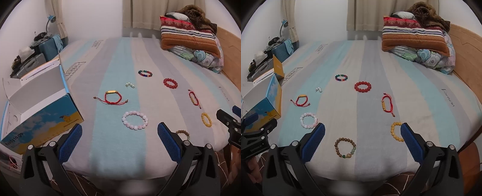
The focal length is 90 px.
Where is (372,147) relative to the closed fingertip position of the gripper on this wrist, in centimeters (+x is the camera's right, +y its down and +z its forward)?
(2.2, 9.9, 10.4)

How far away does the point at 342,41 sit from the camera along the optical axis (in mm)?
1058

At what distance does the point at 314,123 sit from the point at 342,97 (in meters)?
0.150

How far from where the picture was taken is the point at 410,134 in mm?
83

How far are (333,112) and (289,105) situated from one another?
0.225 metres

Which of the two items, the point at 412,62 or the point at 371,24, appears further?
the point at 371,24

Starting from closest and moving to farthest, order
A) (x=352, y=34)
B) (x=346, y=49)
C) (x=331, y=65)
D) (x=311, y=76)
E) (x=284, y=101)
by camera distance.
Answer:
1. (x=284, y=101)
2. (x=311, y=76)
3. (x=331, y=65)
4. (x=346, y=49)
5. (x=352, y=34)

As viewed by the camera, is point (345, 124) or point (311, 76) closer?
point (345, 124)

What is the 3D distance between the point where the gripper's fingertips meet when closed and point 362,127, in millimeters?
157

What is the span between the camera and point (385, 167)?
0.633 ft

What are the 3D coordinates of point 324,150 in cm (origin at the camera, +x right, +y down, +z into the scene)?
(-11.3, 14.8, 21.5)

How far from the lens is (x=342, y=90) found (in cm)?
39.2

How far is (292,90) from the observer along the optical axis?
0.389 metres

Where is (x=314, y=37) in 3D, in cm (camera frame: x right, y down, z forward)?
(-73.0, -89.9, 100.6)

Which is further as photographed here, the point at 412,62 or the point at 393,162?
the point at 412,62

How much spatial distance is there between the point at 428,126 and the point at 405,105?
12.4 cm

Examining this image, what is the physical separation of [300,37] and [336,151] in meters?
1.606

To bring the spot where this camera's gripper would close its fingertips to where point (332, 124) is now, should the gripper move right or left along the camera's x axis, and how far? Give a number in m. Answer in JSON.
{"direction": "left", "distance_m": 0.104}

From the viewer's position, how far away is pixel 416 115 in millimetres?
306

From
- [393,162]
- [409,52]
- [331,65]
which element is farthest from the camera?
[409,52]

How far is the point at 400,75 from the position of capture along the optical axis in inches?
20.06

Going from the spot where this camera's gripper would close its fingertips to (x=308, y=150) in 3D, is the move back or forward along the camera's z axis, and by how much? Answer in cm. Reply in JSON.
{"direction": "back", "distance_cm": 6.7}

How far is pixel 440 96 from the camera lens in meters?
0.374

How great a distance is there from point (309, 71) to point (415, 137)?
2.135 ft

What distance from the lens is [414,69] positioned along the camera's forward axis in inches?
23.22

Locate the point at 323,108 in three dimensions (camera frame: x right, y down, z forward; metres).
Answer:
(-0.149, 0.038, 0.320)

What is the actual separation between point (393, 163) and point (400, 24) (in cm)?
105.9
